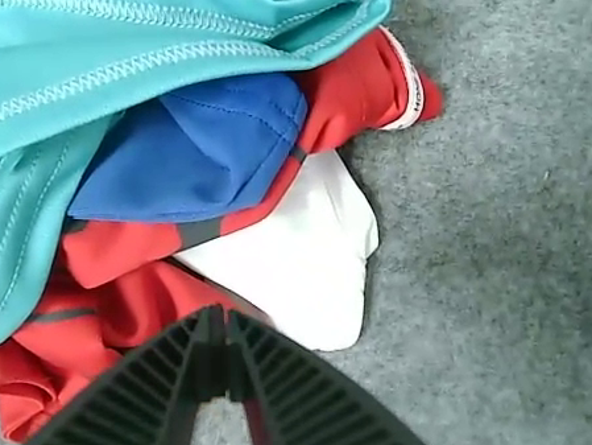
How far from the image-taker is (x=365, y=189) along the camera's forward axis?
0.852 feet

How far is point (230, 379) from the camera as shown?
0.383 feet

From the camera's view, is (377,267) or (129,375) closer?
(129,375)

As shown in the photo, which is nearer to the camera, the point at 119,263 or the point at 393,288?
the point at 119,263

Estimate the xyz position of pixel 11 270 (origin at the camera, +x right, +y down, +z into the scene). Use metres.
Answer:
(-0.087, 0.015, 0.178)

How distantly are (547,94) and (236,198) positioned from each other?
0.148 metres

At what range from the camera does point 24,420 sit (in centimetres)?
24.3

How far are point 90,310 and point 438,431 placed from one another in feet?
0.461

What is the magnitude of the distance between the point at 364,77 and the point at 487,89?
0.242ft

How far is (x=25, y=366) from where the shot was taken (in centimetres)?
21.2

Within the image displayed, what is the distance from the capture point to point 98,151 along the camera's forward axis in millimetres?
197

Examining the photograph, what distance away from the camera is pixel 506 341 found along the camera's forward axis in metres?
0.240

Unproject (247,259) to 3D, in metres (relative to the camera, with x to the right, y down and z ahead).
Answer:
(-0.019, 0.014, 0.229)

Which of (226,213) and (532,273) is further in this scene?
(532,273)

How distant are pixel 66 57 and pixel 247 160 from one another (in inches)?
2.41

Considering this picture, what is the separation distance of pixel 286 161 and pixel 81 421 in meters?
0.120

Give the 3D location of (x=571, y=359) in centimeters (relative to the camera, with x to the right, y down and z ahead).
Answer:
(10.5, 5.2, 23.5)

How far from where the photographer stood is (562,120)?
0.826 ft

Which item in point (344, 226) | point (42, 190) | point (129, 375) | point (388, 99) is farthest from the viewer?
point (344, 226)

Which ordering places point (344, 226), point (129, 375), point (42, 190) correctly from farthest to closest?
point (344, 226)
point (42, 190)
point (129, 375)

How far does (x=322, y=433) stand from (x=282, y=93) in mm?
120

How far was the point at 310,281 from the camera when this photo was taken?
0.770 ft

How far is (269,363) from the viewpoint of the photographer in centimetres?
10.9
